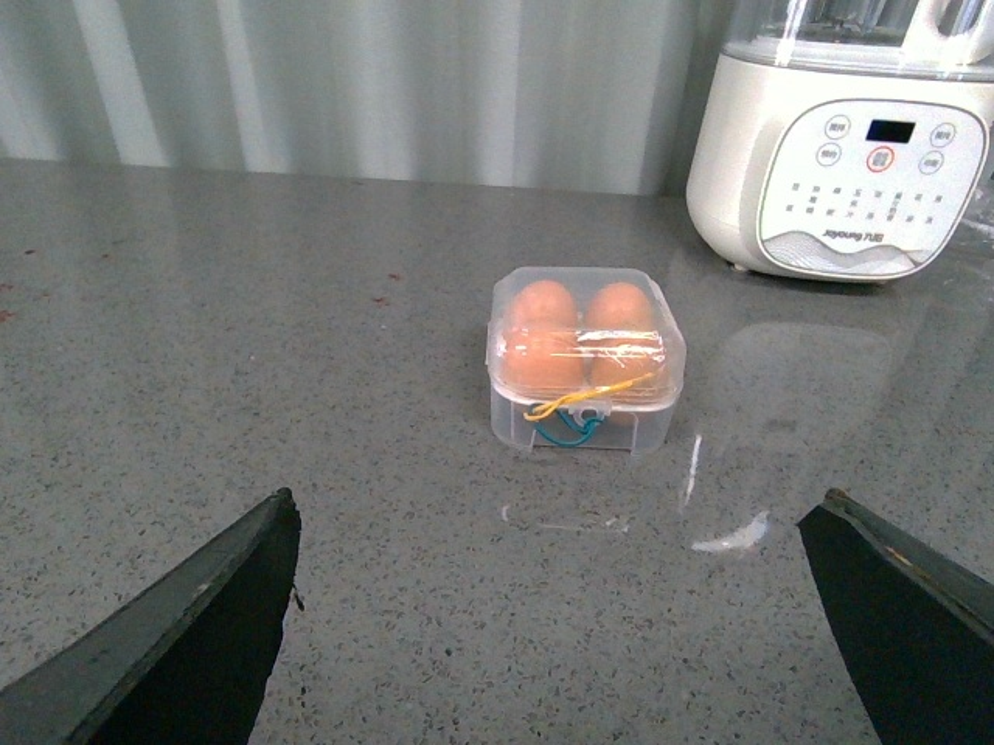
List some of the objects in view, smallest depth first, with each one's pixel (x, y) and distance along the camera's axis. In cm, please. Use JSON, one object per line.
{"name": "brown egg", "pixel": [615, 360], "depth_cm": 30.5}
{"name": "clear plastic egg container", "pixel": [590, 357], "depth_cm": 30.6}
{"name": "brown egg", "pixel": [538, 359], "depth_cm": 30.7}
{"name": "brown egg", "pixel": [545, 301], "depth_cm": 34.9}
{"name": "brown egg", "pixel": [618, 306], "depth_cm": 34.9}
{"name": "white blender", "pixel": [841, 140], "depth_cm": 45.2}

